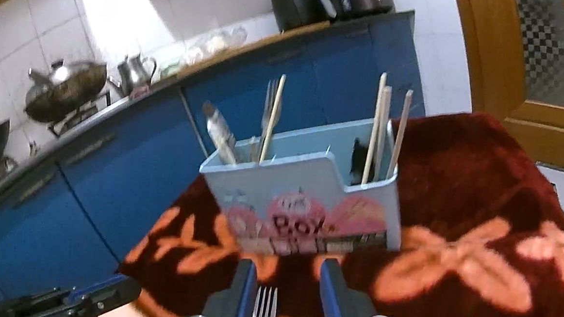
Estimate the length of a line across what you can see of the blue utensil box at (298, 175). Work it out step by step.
Real span ≈ 12.8 cm
Edge pixels: (296, 130), (304, 253)
Apparent span = sqrt((304 - 296)^2 + (253 - 130)^2) = 123 px
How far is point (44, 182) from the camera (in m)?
0.56
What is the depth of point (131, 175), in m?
0.71
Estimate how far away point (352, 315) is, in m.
0.08
